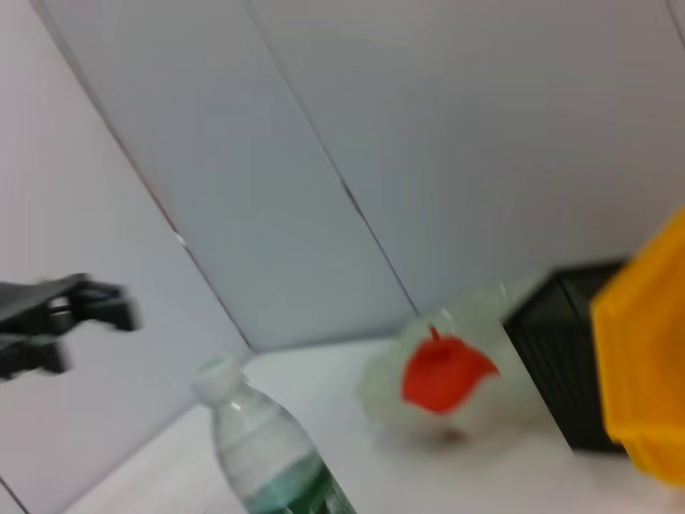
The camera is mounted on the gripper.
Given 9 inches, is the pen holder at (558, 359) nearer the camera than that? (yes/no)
No.

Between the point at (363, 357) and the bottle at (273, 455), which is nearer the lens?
The bottle at (273, 455).

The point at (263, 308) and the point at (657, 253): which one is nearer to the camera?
The point at (657, 253).

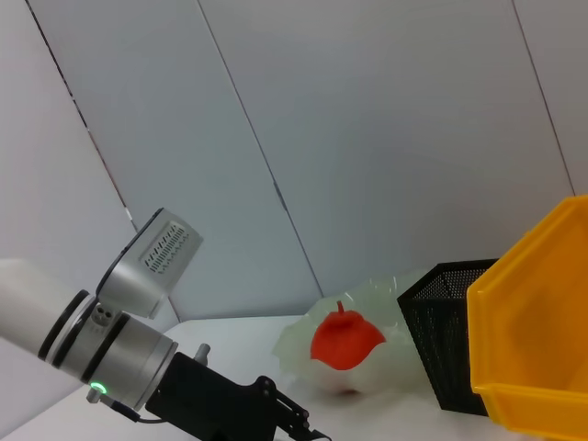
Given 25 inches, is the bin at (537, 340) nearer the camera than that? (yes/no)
Yes.

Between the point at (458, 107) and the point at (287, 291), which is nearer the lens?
The point at (458, 107).

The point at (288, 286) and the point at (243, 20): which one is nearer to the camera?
The point at (243, 20).

